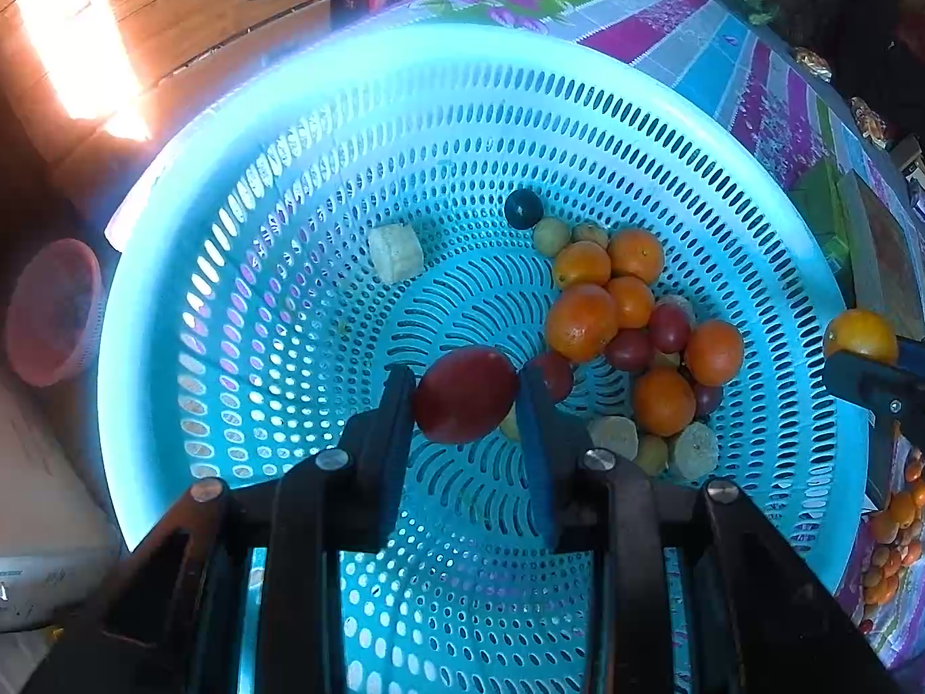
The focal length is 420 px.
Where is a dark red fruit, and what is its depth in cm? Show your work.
Pixel: (465, 393)
Opposite edges: (441, 357), (489, 433)
Span in the image = √((489 - 441)² + (433 - 357)²) = 90 px
Real span ≈ 2.6 cm
Depth = focal length × real span / span in the image = 420 × 2.6 / 90 = 12.1 cm
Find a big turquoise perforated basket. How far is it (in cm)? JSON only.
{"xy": [797, 272], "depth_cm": 19.4}
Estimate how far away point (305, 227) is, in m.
0.181
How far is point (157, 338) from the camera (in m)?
0.095
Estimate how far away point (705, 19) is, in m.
0.575
